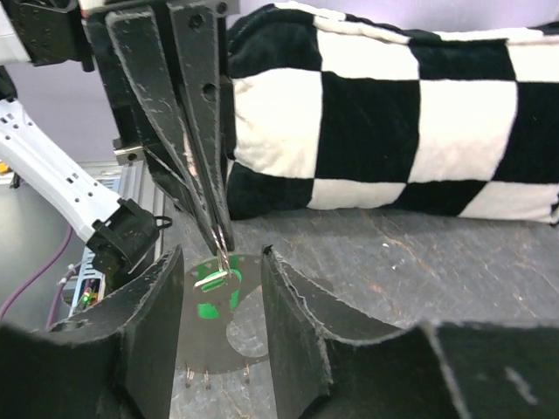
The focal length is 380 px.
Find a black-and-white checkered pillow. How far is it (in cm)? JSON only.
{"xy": [409, 120], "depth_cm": 54.8}
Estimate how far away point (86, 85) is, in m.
0.69
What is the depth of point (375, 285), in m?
0.59
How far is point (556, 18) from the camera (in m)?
0.65
